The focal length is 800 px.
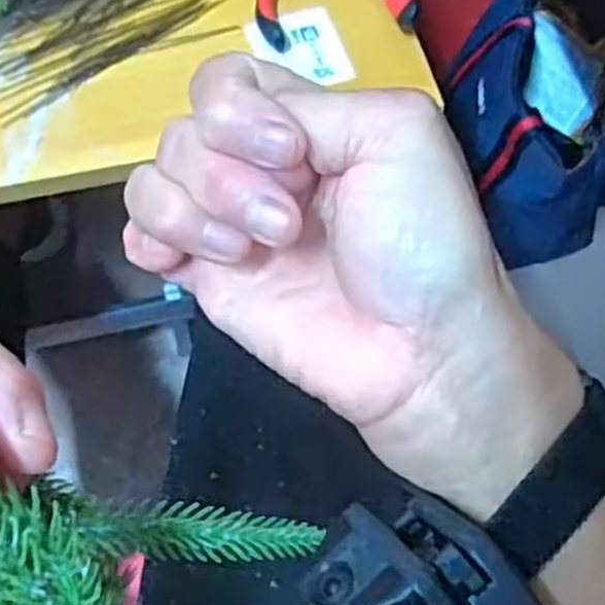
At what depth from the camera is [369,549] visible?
192mm

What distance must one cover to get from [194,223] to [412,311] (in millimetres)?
62

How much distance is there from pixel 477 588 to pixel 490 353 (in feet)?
0.182

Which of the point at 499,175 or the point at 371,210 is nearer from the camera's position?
the point at 371,210

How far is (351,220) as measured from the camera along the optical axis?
20.1 cm

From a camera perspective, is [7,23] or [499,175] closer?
[7,23]

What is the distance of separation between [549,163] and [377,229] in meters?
0.611

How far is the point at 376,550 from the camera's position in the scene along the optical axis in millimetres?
191

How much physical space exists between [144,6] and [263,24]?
8.0 centimetres

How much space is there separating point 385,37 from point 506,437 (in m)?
0.314

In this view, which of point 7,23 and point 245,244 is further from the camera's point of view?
point 7,23

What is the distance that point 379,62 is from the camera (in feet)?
1.490

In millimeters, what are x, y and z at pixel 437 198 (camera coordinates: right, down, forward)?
(33, -25, 196)

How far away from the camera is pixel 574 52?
0.895 metres

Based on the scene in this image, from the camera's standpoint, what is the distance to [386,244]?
19.8cm

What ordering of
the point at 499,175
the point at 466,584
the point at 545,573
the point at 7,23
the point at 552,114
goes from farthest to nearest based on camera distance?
1. the point at 552,114
2. the point at 499,175
3. the point at 7,23
4. the point at 545,573
5. the point at 466,584

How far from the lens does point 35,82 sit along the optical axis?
454 millimetres

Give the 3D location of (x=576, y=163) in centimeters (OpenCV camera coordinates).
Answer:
(25.4, -13.0, 76.0)

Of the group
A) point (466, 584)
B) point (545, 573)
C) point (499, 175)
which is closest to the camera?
point (466, 584)

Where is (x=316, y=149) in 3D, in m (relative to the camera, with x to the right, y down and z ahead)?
(0.004, -0.040, 0.208)

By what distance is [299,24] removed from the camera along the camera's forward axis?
1.550 feet

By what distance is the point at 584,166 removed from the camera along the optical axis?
0.771 metres
